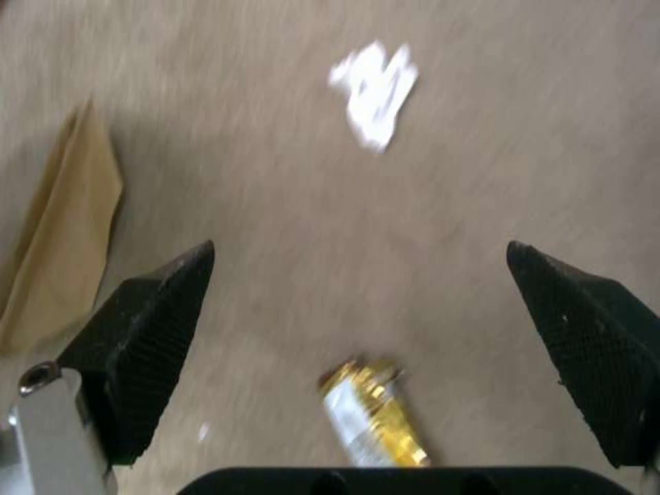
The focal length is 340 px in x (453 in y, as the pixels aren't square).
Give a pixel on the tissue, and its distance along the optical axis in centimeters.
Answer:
(375, 92), 38.9 centimeters

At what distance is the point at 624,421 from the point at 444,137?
316 mm

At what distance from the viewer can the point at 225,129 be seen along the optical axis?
0.41 metres

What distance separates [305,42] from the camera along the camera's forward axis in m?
0.43

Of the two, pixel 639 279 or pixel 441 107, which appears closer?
pixel 639 279

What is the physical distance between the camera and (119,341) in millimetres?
74

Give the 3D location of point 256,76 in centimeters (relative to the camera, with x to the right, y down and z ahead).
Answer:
(-9.3, -15.9, 42.2)

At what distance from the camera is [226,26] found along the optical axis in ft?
1.49

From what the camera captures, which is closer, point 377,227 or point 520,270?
point 520,270

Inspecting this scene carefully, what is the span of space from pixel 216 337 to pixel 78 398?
28.5cm

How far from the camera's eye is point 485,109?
0.36 meters

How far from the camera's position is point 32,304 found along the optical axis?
1.165 feet

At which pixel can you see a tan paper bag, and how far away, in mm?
[62,227], 374 mm

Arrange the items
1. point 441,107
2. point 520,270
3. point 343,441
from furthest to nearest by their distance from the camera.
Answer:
1. point 441,107
2. point 343,441
3. point 520,270

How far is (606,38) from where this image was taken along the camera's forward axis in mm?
367

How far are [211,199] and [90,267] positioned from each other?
14.5cm

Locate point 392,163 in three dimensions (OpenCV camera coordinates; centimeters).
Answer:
(6.8, -6.6, 36.2)

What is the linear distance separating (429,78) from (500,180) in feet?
0.40

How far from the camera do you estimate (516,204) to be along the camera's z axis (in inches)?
13.02
